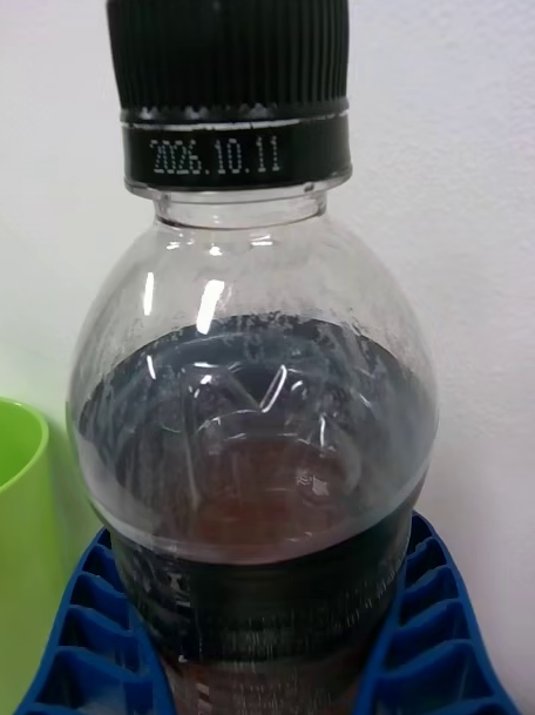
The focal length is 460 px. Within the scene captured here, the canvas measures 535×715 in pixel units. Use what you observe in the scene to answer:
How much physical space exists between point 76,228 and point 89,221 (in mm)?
13

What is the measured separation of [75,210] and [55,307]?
2.92 inches

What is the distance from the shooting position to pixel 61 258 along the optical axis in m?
0.291

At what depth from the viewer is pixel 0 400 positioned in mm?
375

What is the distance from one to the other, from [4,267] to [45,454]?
0.140m

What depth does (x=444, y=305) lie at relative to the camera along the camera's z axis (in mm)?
182

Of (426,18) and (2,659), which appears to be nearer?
(426,18)

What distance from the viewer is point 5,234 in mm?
315

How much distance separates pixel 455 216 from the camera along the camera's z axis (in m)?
0.169

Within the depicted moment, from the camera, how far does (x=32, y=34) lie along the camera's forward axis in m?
0.242

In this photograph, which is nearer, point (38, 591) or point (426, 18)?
point (426, 18)

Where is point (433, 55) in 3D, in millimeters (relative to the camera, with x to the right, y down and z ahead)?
(55, -100, 154)

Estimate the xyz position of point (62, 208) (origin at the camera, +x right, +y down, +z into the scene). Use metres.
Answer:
(-0.123, -0.089, 0.275)

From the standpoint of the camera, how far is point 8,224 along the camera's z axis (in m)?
0.310

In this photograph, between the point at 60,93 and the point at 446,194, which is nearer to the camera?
the point at 446,194

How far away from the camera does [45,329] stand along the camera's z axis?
1.075 ft

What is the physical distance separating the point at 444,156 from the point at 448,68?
0.088 feet
